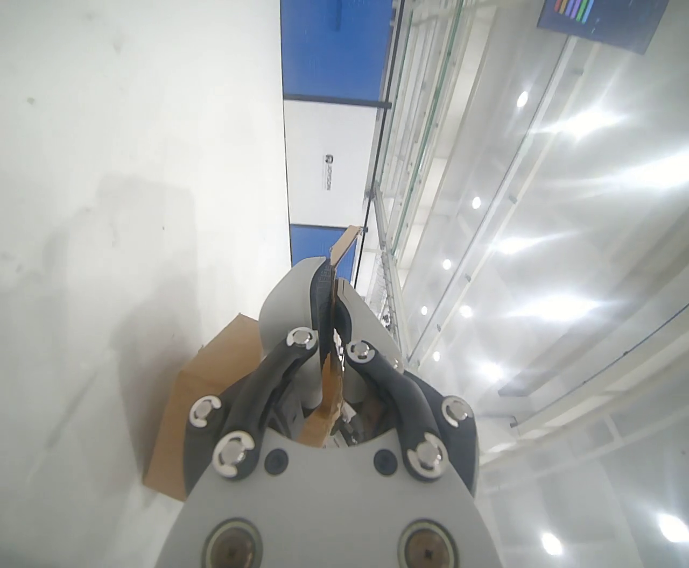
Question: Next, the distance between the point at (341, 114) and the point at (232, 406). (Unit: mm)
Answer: 3030

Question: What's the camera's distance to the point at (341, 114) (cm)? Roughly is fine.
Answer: 255

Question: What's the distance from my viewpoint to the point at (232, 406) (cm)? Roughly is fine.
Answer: 7

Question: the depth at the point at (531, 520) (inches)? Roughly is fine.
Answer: 181

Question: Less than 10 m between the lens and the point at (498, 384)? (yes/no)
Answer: Yes.

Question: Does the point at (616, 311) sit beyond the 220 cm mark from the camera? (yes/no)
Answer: Yes.

